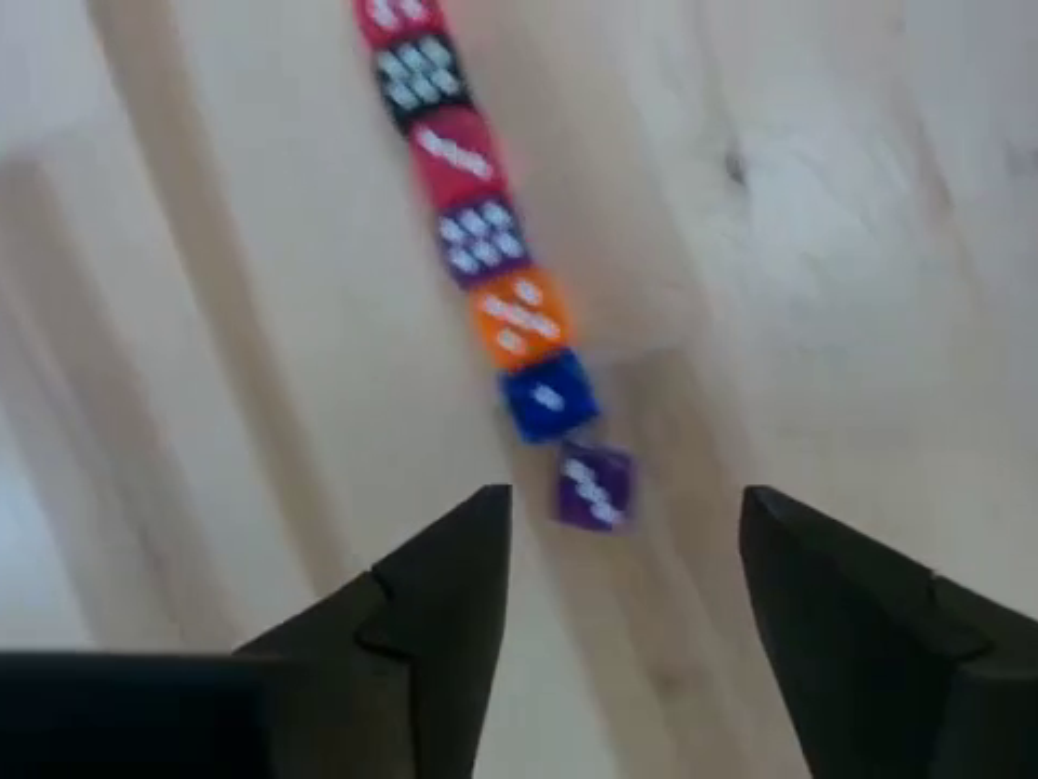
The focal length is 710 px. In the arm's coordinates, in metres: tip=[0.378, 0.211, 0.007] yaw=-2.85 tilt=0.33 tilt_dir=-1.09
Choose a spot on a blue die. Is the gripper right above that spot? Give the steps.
Blue die: at (548, 392)
Going straight down, the gripper lands at: (630, 497)
Gap right in the picture ≈ -0.014 m
Gap up in the picture ≈ 0.018 m
Picture right, in the arm's axes = (cos(yaw), sin(yaw)) = (cos(-2.85), sin(-2.85)) = (-0.958, -0.287)
Picture up, in the arm's axes = (-sin(yaw), cos(yaw)) = (0.287, -0.958)
Move = gap right × picture right + gap up × picture up = -0.014 × (-0.958, -0.287) + 0.018 × (0.287, -0.958) = (0.019, -0.013) m
Target = tip + move = (0.378, 0.211) + (0.019, -0.013) = (0.397, 0.198) m
Distance to move = √(0.019² + (-0.013)²) = 0.023 m
Lined up (within 0.02 m)? 0.023 ≥ 0.02, so no
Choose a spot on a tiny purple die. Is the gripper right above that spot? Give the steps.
Tiny purple die: at (595, 466)
Going straight down, the gripper lands at: (630, 497)
Gap right in the picture ≈ -0.006 m
Gap up in the picture ≈ 0.005 m
Picture right, in the arm's axes = (cos(yaw), sin(yaw)) = (cos(-2.85), sin(-2.85)) = (-0.958, -0.287)
Picture up, in the arm's axes = (-sin(yaw), cos(yaw)) = (0.287, -0.958)
Move = gap right × picture right + gap up × picture up = -0.006 × (-0.958, -0.287) + 0.005 × (0.287, -0.958) = (0.007, -0.003) m
Target = tip + move = (0.378, 0.211) + (0.007, -0.003) = (0.385, 0.208) m
Distance to move = √(0.007² + (-0.003)²) = 0.008 m
Lined up (within 0.02 m)? 0.008 < 0.02, so yes
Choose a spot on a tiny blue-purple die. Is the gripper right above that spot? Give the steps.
Tiny blue-purple die: at (481, 236)
Going straight down, the gripper lands at: (630, 497)
Gap right in the picture ≈ -0.025 m
Gap up in the picture ≈ 0.043 m
Picture right, in the arm's axes = (cos(yaw), sin(yaw)) = (cos(-2.85), sin(-2.85)) = (-0.958, -0.287)
Picture up, in the arm's axes = (-sin(yaw), cos(yaw)) = (0.287, -0.958)
Move = gap right × picture right + gap up × picture up = -0.025 × (-0.958, -0.287) + 0.043 × (0.287, -0.958) = (0.036, -0.034) m
Target = tip + move = (0.378, 0.211) + (0.036, -0.034) = (0.414, 0.177) m
Distance to move = √(0.036² + (-0.034)²) = 0.050 m
Lined up (within 0.02 m)? 0.050 ≥ 0.02, so no
